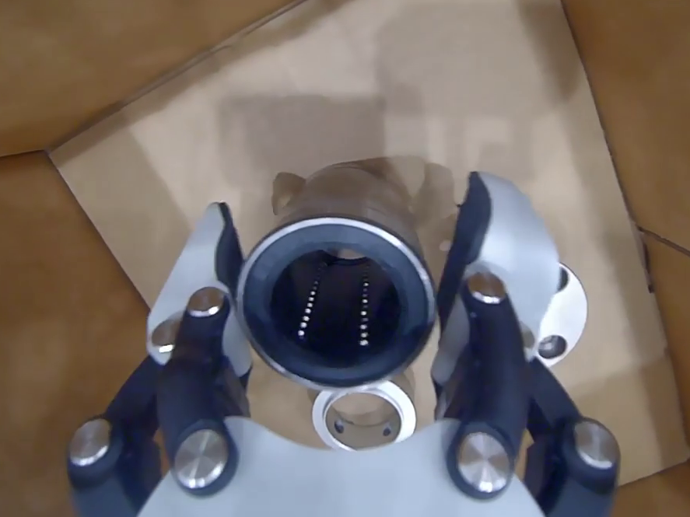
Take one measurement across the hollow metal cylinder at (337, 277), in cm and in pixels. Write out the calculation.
Real size: about 4.8 cm
Edge pixels: (237, 304), (421, 256)
Size in the image = sqrt((421 - 237)^2 + (304 - 256)^2) = 190 px
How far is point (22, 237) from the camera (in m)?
0.135
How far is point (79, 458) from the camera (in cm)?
6.6
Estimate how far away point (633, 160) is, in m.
0.137
